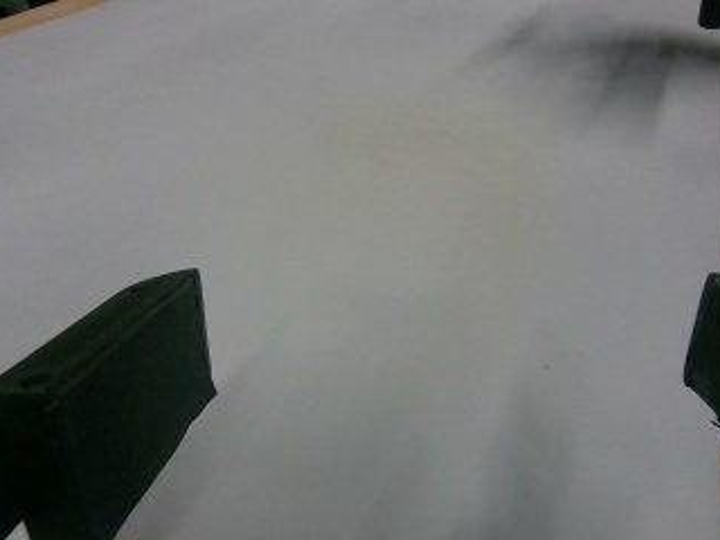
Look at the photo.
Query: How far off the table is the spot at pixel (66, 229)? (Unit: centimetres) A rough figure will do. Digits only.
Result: 0
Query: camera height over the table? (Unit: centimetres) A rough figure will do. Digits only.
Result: 15
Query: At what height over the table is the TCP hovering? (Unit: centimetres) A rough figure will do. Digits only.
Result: 6
